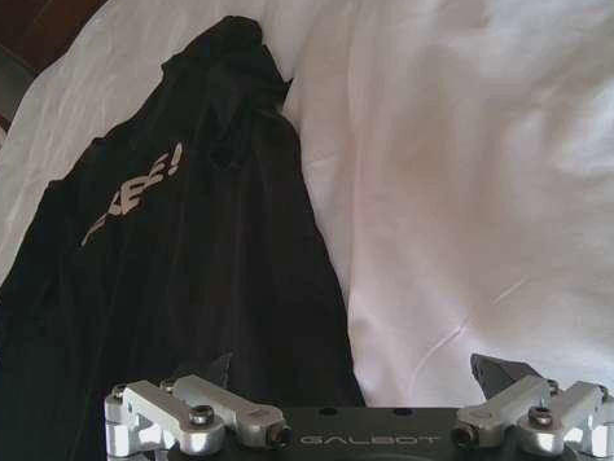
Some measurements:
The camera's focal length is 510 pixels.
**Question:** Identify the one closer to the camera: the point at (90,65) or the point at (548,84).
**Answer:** The point at (548,84).

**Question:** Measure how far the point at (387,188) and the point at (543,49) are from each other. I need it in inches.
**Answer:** 4.7 inches.

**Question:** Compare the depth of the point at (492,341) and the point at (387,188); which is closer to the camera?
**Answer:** The point at (492,341).

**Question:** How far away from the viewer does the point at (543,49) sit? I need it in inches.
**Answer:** 11.5 inches.

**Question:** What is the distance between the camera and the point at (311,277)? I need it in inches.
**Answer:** 12.8 inches.

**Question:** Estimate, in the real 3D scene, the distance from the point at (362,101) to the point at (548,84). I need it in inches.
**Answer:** 5.2 inches.

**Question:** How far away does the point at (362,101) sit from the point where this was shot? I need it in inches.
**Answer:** 14.5 inches.

